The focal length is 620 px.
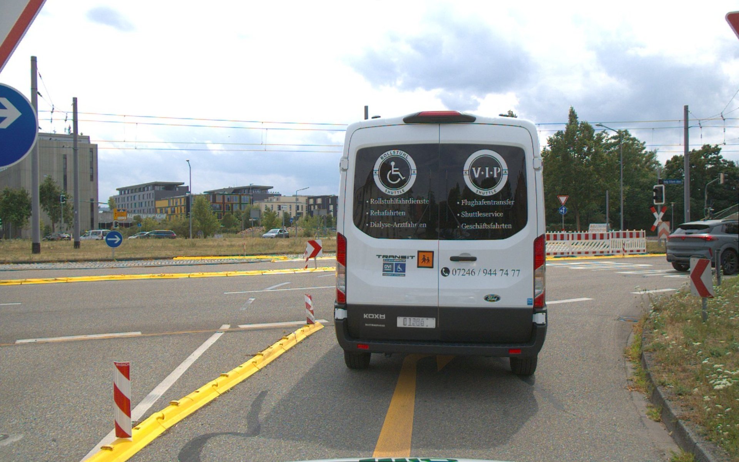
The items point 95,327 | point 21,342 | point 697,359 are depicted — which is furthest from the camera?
point 95,327

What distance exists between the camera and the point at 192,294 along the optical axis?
13310 mm

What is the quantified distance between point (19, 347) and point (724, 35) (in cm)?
843

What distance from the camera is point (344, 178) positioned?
561 cm

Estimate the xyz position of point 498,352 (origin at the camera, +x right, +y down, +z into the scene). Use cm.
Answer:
(104, 101, 524)

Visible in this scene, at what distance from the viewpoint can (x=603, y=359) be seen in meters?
7.10

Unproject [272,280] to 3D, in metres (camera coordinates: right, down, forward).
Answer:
(-2.67, 1.31, 16.15)

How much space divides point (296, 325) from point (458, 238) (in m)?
4.77

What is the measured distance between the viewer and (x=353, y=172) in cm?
562

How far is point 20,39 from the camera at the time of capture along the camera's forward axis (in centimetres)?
447

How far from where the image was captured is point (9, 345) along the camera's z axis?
8.05 m

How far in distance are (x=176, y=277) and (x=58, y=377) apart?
10.7 metres

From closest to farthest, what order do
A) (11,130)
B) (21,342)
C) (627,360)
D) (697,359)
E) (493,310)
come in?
(11,130), (493,310), (697,359), (627,360), (21,342)

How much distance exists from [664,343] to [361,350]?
3.54 m

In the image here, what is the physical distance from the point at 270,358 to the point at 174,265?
1512 cm

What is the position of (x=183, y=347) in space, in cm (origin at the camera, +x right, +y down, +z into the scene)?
(-242, 144, 783)

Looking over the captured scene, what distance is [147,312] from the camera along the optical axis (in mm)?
10669

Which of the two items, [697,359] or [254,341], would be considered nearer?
[697,359]

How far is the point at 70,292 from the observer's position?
544 inches

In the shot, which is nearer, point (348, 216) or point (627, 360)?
point (348, 216)

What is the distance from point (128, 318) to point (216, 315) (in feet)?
4.49

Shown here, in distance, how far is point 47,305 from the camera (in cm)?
1172

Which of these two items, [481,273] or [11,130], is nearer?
[11,130]
